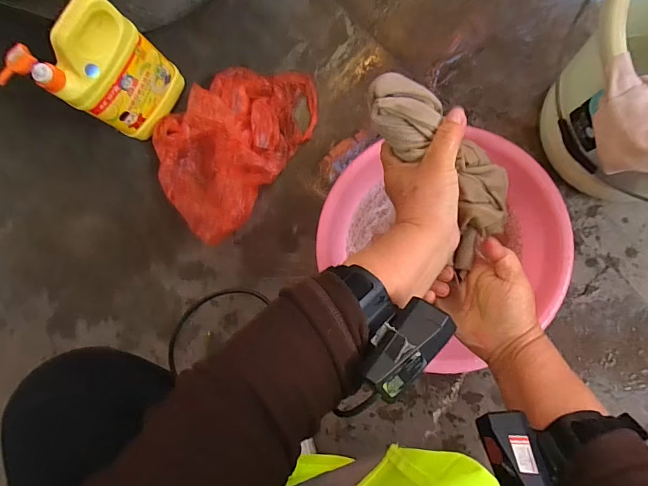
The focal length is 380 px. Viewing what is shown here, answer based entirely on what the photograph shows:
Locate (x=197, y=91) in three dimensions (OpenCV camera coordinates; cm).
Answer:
(-20.7, -24.8, 63.0)

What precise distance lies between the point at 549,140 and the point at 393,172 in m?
0.429

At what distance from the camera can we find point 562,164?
63.5 cm

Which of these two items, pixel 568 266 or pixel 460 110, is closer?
pixel 460 110

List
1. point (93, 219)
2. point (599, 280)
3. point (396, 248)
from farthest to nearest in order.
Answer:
1. point (93, 219)
2. point (599, 280)
3. point (396, 248)

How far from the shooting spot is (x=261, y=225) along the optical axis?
26.97 inches

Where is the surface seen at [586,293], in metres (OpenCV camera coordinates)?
(0.418, 0.081, 0.614)

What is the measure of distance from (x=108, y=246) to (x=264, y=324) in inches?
23.41

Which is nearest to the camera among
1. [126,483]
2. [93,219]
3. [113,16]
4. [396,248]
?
[126,483]

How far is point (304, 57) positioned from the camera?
68.2cm

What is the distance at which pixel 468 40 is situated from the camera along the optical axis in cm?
68.5

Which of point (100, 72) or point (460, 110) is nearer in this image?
point (460, 110)

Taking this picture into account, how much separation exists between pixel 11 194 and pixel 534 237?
3.135ft

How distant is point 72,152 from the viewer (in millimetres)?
744

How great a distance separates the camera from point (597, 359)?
0.609 metres

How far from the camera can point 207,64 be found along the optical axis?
0.701 m

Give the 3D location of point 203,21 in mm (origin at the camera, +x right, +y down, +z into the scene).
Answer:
(-225, -415, 721)

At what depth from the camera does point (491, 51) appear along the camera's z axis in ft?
2.233

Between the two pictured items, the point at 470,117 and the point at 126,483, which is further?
the point at 470,117

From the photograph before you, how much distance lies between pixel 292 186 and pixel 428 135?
1.259 ft

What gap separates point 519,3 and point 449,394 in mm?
688

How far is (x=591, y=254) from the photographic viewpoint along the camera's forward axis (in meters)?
0.621

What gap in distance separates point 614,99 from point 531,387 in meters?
0.289
